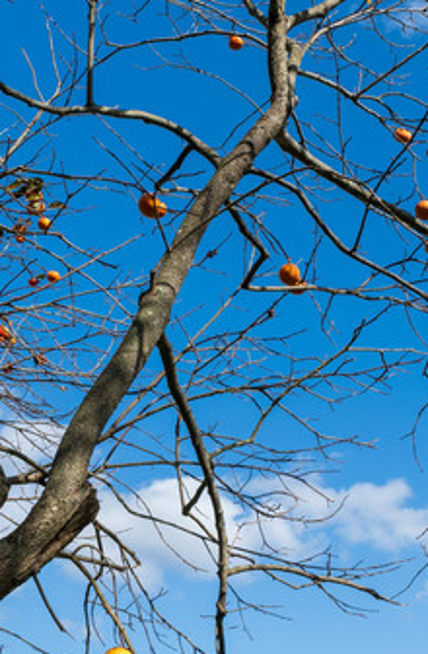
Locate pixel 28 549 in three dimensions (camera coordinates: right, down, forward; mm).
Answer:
(-306, 368, 1678)

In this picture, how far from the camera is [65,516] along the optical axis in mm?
1700

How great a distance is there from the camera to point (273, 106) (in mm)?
2225

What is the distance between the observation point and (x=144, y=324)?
75.6 inches

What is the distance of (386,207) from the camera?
7.77ft

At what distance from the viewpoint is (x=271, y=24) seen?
7.47ft

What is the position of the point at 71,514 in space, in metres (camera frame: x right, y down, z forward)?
(-0.24, 0.32, 1.71)

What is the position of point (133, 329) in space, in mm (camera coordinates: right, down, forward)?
(-153, 5, 1924)

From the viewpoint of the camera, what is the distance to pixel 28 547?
1.68 m

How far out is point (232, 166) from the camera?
2.10 meters

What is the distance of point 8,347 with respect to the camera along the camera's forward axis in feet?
9.85

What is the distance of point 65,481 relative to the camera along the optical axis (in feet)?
5.65

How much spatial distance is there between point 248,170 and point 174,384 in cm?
48
